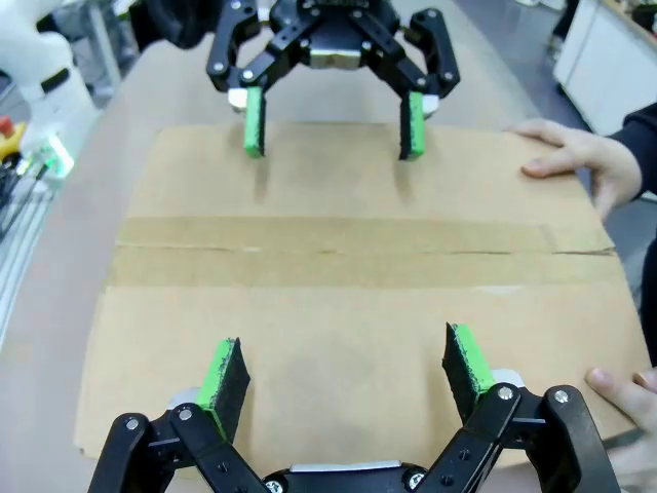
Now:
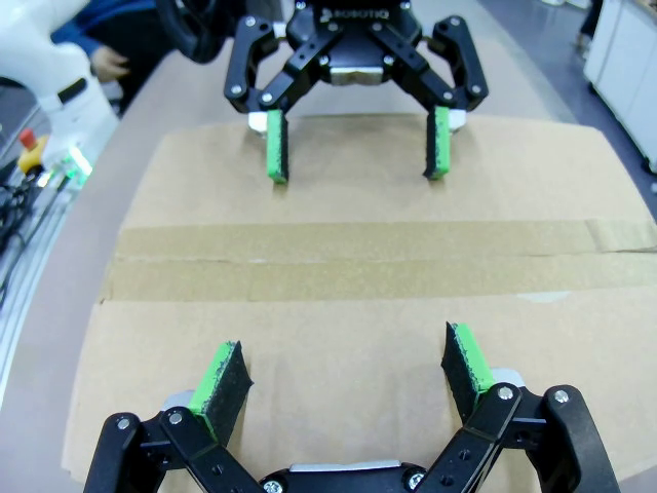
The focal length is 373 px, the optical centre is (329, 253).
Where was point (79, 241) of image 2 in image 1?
[66, 231]
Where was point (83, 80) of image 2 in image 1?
[66, 71]
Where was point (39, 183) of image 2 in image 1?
[18, 171]
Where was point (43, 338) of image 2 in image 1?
[34, 326]
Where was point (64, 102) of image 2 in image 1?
[46, 92]
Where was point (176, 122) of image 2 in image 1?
[159, 115]
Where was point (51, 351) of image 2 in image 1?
[43, 338]
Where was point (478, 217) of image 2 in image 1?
[446, 216]
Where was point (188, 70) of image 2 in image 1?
[169, 63]
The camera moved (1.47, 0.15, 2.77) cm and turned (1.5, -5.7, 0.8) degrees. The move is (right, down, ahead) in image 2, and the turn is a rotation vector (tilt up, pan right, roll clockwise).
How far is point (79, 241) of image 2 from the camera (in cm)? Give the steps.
In image 1: (66, 231)
Lens distortion: too large to triangulate
Estimated depth ~ 33.9 cm
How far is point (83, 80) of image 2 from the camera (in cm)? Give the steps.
In image 1: (66, 71)
Lens distortion: too large to triangulate
Estimated depth ~ 47.0 cm
